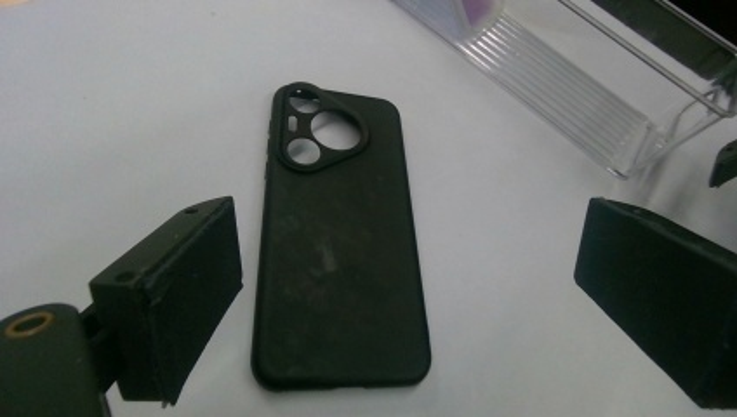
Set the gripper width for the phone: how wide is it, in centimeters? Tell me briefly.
8 cm

